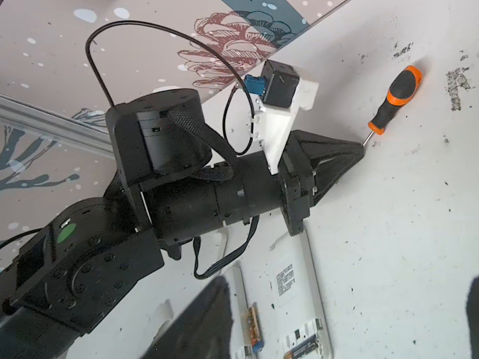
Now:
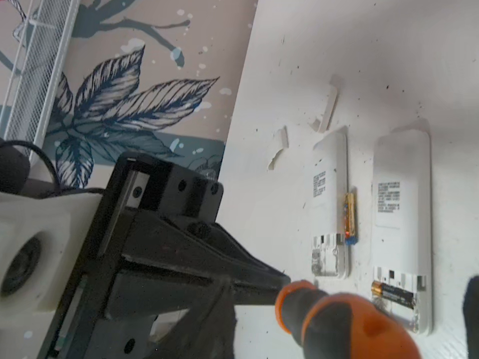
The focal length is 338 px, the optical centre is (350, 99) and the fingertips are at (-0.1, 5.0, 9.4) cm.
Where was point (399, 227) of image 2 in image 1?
[296, 294]
